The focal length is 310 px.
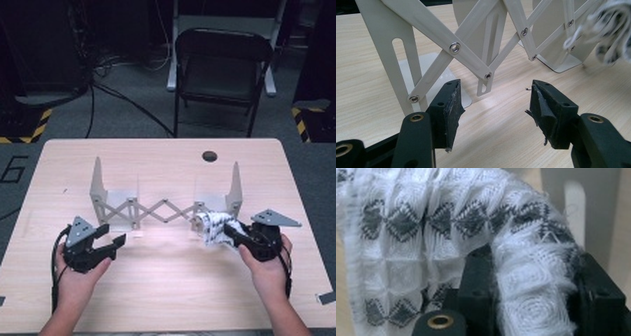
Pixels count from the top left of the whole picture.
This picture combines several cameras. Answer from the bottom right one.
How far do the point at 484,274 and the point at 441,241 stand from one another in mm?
24

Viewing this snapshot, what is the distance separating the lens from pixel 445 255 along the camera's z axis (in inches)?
4.00

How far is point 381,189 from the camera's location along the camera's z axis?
97 mm

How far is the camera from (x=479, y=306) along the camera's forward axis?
0.244ft

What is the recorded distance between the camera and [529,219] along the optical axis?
0.091m

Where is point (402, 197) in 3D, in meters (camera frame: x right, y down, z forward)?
(-0.024, -0.017, 0.096)

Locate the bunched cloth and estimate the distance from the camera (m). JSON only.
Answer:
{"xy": [432, 214], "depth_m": 0.099}

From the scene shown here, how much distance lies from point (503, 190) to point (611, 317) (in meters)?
0.048

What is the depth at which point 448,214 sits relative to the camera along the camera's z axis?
9.7cm

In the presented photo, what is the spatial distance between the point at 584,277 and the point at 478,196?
40 mm

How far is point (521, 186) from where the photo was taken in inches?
3.82

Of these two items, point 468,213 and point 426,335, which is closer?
point 426,335

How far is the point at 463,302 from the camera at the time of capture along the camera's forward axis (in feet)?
0.246

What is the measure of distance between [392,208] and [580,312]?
62 millimetres

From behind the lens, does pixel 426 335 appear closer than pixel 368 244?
Yes

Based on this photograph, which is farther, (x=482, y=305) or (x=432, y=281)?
(x=432, y=281)

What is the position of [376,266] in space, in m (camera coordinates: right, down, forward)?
(-0.035, 0.005, 0.103)

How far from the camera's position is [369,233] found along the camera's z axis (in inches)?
3.90
